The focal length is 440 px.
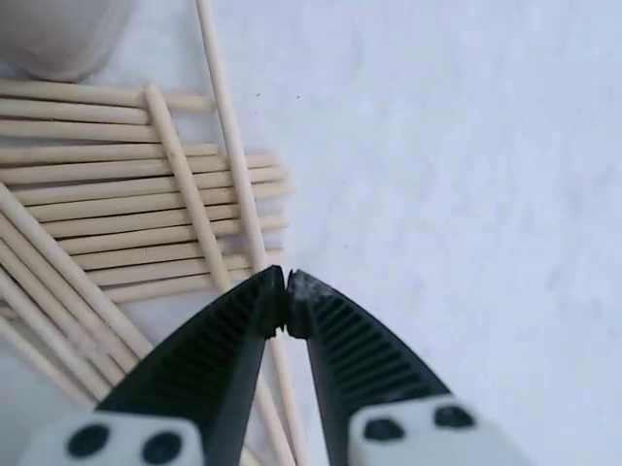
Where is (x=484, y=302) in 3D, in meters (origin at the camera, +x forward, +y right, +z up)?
(0.170, 0.064, -0.027)

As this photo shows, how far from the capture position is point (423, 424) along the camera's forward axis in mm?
77

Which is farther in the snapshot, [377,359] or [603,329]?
[603,329]

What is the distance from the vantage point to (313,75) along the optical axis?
0.164m

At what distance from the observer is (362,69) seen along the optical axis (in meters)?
0.165

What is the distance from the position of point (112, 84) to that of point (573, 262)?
0.605 feet

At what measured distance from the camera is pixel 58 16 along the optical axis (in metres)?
0.122

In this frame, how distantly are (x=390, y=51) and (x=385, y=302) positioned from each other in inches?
3.74

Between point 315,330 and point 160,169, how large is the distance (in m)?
0.083

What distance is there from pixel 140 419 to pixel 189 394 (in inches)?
0.42

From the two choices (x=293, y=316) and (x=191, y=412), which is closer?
(x=191, y=412)

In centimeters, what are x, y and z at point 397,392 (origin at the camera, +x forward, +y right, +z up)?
(8.7, 1.5, -3.1)

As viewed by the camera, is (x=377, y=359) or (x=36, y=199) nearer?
(x=377, y=359)

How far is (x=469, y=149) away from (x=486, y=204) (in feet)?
0.073

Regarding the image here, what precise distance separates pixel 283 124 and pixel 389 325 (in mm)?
86

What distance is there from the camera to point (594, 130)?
0.567ft

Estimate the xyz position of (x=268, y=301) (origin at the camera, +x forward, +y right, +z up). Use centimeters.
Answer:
(12.2, -1.4, -1.9)

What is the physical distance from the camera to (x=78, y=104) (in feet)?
0.479

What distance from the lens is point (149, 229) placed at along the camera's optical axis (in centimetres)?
15.2

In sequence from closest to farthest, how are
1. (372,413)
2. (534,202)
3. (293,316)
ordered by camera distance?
(372,413), (293,316), (534,202)

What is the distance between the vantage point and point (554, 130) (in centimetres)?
17.2

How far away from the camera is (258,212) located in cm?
16.0

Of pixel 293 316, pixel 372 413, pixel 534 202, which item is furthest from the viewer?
pixel 534 202
